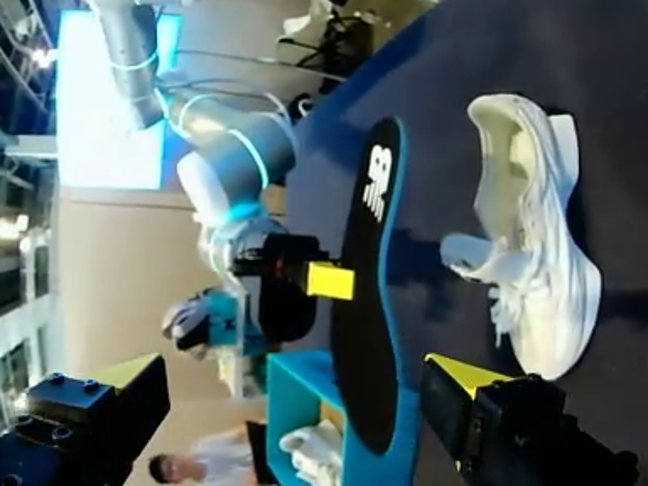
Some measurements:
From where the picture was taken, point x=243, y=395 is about 2.12 m away.
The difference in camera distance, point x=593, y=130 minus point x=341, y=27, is -1.95 m.
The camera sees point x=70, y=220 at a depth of 1.96 m.
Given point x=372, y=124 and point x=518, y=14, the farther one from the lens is point x=372, y=124.
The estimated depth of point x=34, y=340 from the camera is 4.46 m.
